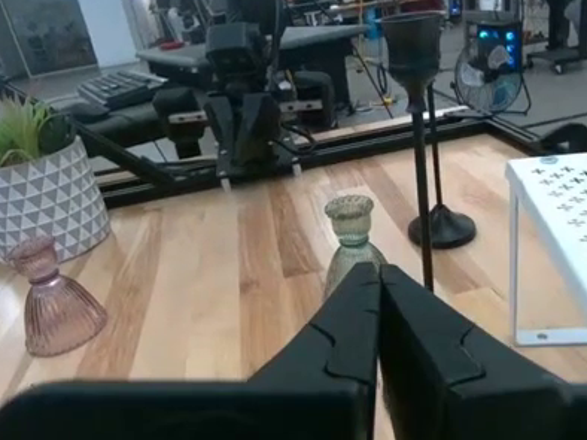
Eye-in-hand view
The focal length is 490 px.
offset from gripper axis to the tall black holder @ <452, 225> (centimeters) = right 11.1 / down 14.0
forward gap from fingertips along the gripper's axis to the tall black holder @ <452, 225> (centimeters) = 35.6
